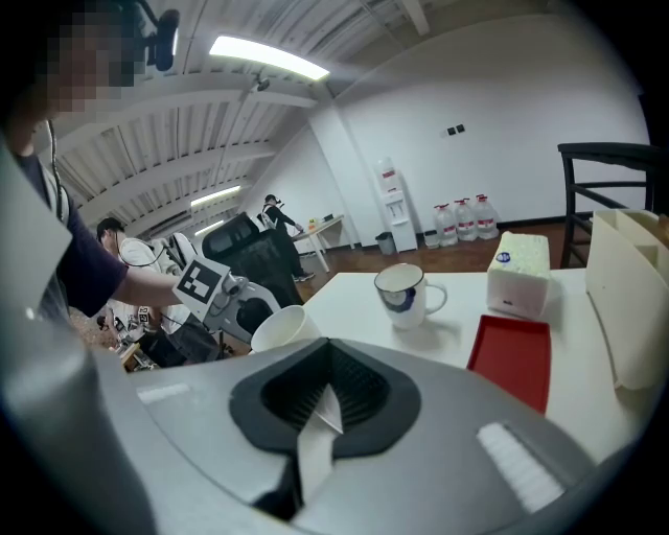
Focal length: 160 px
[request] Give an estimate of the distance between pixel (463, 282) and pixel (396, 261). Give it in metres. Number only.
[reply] 1.94
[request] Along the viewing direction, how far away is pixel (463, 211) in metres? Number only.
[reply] 1.62
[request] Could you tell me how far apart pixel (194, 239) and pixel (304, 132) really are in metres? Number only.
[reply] 4.69
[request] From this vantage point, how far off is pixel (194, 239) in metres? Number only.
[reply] 4.25
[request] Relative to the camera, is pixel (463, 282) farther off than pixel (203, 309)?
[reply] yes
